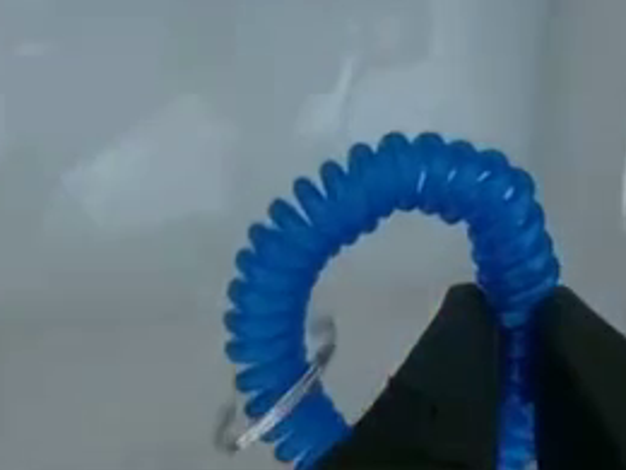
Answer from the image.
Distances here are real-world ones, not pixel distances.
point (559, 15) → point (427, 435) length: 0.154 meters.
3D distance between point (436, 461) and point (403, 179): 0.042 meters.
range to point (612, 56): 0.167 meters.
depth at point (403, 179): 0.095 meters.
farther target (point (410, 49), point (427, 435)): Point (410, 49).
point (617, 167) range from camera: 0.171 meters.
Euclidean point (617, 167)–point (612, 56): 0.025 meters.
